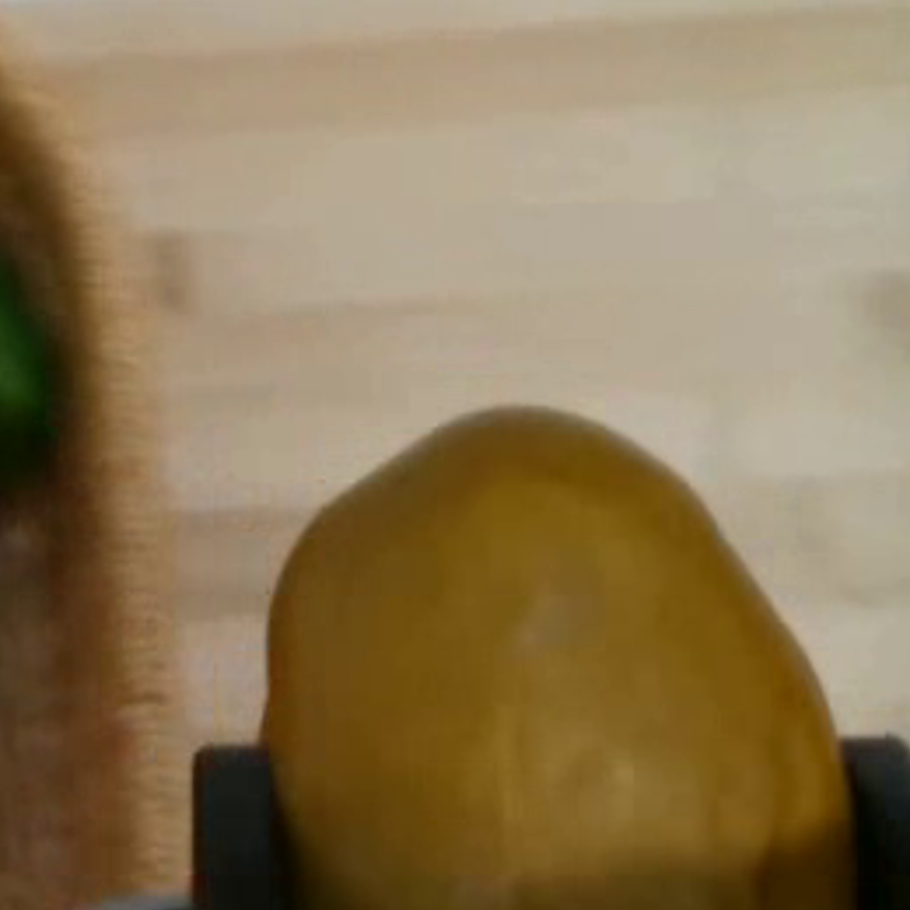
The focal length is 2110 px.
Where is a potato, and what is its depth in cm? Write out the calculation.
Position in the image: (572, 799)
Endpoints: (287, 822), (846, 779)
Span in the image = sqrt((846 - 287)**2 + (822 - 779)**2) = 561 px
Real span ~ 4.4 cm
Distance from the camera = focal length * real span / span in the image = 2110 * 4.4 / 561 = 16.5 cm
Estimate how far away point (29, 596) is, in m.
0.411
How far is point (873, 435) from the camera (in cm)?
42.7
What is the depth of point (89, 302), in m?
0.373
